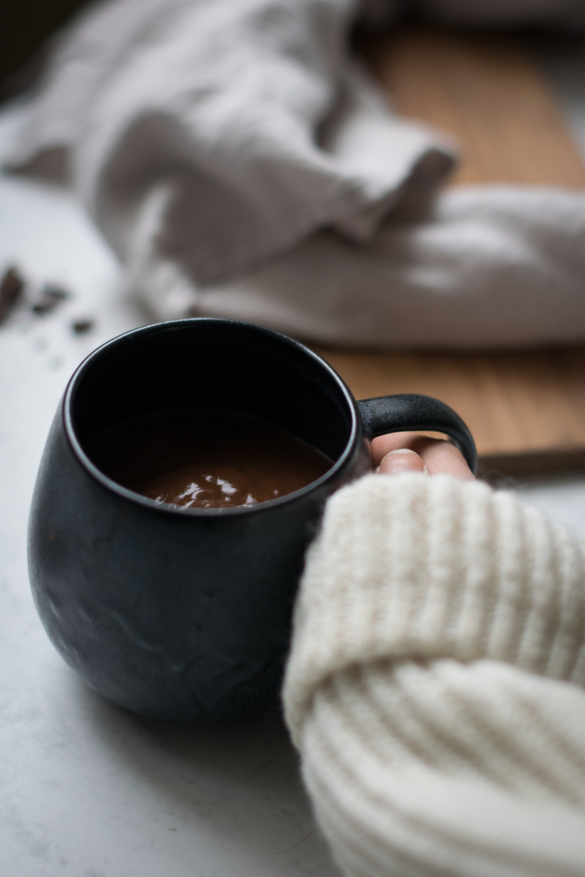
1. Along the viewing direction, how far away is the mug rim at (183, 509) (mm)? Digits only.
327
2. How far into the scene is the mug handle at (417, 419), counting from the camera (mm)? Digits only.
381
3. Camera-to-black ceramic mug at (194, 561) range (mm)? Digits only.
327
